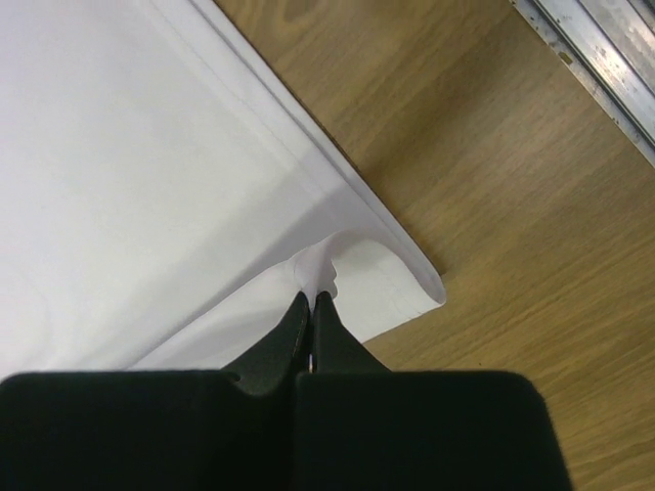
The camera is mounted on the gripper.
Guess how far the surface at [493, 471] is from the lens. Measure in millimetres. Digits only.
29

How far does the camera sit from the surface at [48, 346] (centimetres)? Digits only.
27.6

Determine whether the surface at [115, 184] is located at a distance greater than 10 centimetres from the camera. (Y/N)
Y.

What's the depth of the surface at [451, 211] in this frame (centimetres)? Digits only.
18.0

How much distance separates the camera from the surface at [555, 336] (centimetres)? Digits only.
20.1

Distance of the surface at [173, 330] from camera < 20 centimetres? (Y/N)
N.

